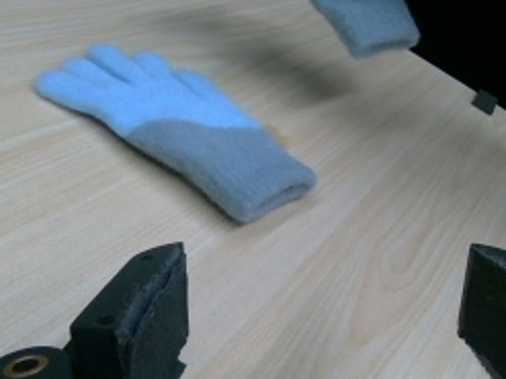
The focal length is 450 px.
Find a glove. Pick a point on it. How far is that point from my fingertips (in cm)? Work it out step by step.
Where the fingertips would meet: at (324, 275), depth ≈ 11.4 cm
Glove: at (164, 107), depth ≈ 21.2 cm
Ahead = object depth - fingertip depth = 21.2 - 11.4 = 9.8 cm
Right of the fingertips ≈ -6.8 cm
Down from the fingertips ≈ -7.4 cm
Distance = √(ahead² + right² + down²) = √(9.8² + (-6.8)² + (-7.4)²) = 14.0 cm
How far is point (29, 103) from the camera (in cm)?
19.9
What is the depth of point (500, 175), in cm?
32.6
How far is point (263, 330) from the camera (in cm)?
16.2
